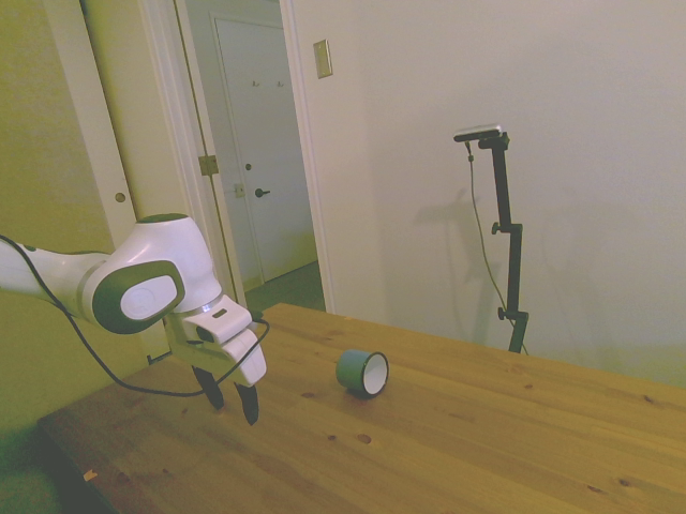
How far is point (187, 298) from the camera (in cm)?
58.7
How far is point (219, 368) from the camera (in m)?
0.64
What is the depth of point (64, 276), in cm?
56.0
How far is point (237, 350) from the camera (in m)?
0.59
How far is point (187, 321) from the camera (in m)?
0.60
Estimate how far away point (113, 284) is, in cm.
50.2
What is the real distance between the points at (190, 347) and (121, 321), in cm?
17.6
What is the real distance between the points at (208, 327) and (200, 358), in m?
0.11
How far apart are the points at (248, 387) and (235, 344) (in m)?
0.10
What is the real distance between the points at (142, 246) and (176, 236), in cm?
4.4
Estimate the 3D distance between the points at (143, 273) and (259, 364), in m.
0.21
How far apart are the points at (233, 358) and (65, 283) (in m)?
0.24
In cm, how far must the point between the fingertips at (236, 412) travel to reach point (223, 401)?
4.1
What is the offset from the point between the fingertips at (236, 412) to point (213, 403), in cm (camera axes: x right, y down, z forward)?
-4.1, -1.2, 1.2
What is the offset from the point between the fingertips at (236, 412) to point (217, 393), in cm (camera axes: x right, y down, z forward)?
-3.7, -2.7, 1.6
